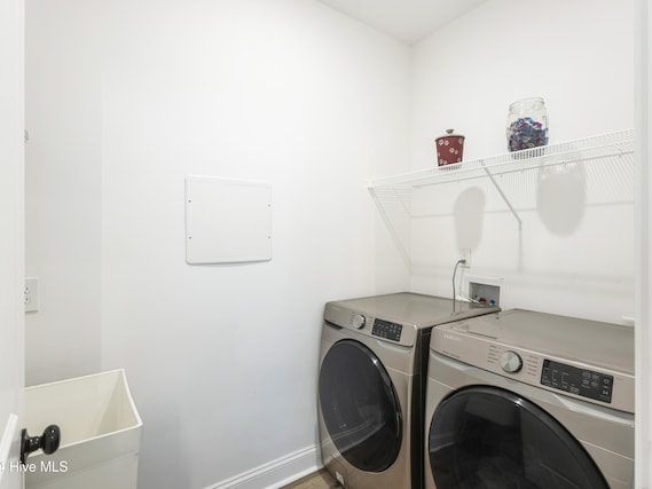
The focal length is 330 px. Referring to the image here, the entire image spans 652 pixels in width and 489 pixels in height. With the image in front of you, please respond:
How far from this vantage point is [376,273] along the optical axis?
2.14m

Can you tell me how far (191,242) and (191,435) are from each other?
878 mm

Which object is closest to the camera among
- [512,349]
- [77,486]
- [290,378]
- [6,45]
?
[6,45]

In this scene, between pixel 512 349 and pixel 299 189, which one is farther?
pixel 299 189

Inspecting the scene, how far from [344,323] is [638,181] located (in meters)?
1.38

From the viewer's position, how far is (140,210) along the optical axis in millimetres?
1375

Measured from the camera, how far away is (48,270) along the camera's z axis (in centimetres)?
121

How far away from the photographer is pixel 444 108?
6.90 feet

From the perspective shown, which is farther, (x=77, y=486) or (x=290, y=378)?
(x=290, y=378)

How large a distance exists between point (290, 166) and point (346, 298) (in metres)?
0.85

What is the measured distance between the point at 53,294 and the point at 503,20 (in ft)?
8.16

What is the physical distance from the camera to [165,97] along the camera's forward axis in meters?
1.42

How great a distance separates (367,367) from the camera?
1493 mm

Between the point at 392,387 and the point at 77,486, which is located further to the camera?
the point at 392,387

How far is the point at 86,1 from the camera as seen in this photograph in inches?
49.5

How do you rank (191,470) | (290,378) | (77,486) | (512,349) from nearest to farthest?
(77,486), (512,349), (191,470), (290,378)

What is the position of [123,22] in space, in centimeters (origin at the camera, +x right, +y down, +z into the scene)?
(-81, -89, 133)

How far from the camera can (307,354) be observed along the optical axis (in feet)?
6.05

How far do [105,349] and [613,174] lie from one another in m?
2.23

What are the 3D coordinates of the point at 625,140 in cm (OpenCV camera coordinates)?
(114, -40, 124)

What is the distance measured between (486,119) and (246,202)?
1.42 meters

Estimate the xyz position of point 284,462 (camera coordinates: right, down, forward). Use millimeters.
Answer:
(-220, 1171, 1765)

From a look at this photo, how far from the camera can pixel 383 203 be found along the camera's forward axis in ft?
7.18
